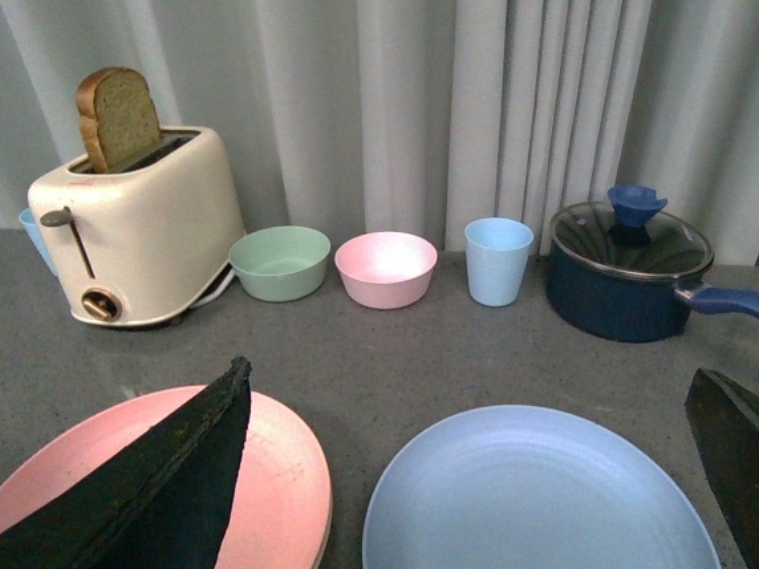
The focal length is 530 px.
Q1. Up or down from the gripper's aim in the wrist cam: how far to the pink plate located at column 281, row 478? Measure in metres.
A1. down 0.259

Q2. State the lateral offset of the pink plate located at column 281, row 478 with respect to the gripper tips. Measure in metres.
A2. left 0.111

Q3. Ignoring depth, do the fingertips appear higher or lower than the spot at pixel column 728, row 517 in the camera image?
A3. higher

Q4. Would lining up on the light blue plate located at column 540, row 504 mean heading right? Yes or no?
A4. yes

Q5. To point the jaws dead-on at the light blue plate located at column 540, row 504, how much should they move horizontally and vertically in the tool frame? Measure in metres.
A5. right 0.078, down 0.269

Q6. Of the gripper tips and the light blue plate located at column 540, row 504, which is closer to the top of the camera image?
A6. the gripper tips

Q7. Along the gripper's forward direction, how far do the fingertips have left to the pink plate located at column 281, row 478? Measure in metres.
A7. 0.180

